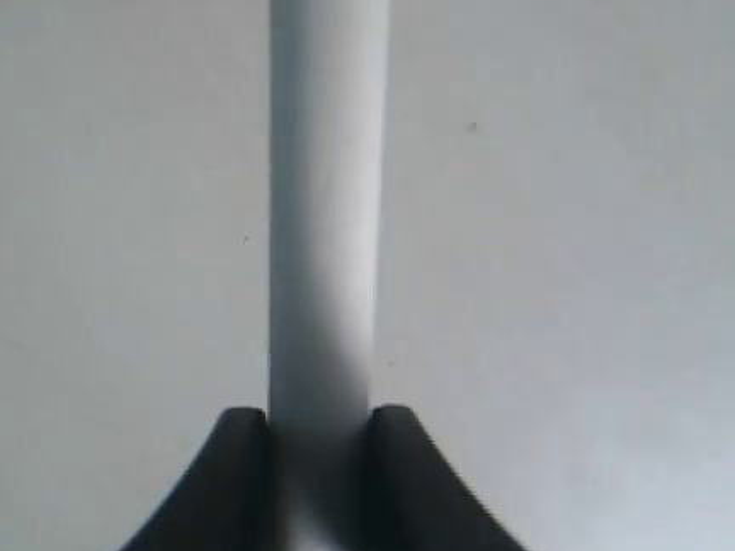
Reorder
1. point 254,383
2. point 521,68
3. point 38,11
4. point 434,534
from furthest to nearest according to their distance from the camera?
1. point 254,383
2. point 521,68
3. point 38,11
4. point 434,534

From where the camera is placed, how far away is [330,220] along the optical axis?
95 mm

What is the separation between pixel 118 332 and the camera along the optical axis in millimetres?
267

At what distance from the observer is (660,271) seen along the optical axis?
28.0 cm

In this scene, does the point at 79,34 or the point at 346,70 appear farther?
the point at 79,34

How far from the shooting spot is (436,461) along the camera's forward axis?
10.0cm

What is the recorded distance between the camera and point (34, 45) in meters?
0.233

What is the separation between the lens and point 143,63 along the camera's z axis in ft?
0.782

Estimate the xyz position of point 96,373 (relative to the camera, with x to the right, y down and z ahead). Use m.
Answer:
(-0.089, 0.032, 0.271)

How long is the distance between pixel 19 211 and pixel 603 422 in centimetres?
20.4

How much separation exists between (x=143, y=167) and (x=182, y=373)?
0.070 metres

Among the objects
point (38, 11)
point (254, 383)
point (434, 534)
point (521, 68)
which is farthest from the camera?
point (254, 383)

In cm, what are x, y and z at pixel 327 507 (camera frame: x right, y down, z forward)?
(-0.5, 2.9, 10.7)

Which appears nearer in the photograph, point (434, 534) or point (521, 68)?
point (434, 534)

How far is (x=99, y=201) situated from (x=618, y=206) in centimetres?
16.2

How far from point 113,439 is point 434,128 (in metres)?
0.148

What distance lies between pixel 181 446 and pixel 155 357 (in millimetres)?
34

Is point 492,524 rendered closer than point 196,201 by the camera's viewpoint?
Yes

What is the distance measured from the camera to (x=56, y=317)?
263 mm

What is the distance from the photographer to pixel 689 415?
299mm

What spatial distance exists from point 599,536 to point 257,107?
19.5 centimetres

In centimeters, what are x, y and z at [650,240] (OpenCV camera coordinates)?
(9.0, -1.1, 27.5)

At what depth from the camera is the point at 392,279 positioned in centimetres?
27.0
